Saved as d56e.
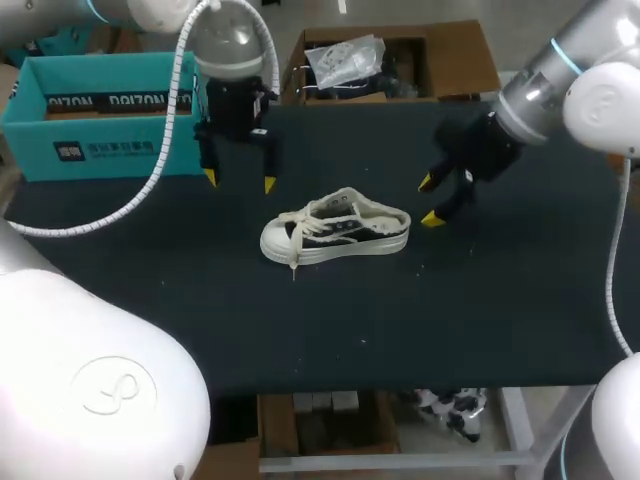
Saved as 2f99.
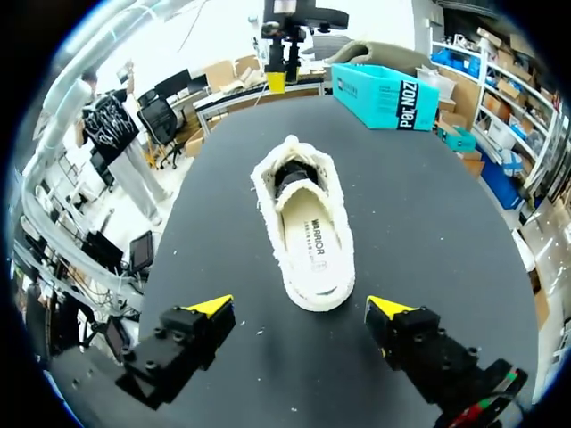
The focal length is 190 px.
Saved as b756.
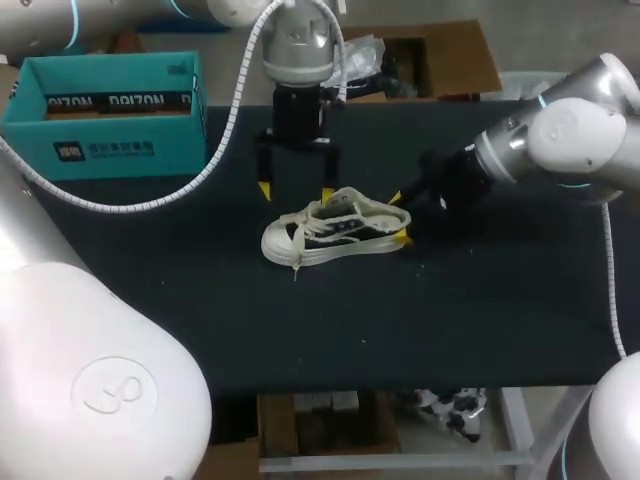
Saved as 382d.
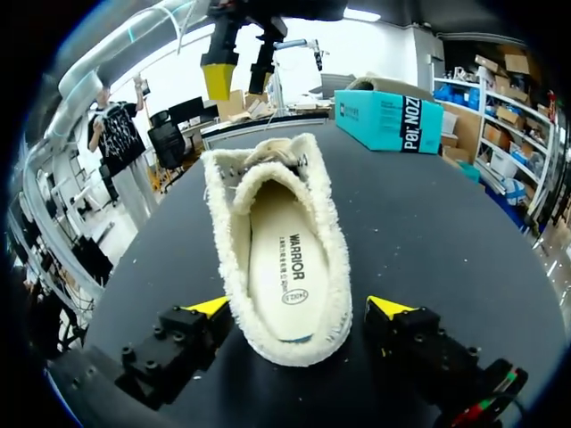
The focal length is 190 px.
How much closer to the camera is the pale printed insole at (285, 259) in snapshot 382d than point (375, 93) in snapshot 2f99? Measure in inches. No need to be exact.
9 inches
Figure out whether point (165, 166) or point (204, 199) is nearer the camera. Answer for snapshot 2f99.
point (204, 199)
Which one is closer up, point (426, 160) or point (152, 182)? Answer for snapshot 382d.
point (426, 160)
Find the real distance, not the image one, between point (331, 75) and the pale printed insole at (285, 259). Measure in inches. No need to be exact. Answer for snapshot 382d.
roughly 130 inches
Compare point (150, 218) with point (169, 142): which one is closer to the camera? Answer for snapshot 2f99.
point (150, 218)
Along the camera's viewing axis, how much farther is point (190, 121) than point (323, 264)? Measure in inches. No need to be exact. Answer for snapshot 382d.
roughly 89 inches
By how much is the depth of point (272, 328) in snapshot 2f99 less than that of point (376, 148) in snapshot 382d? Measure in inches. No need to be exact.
8 inches
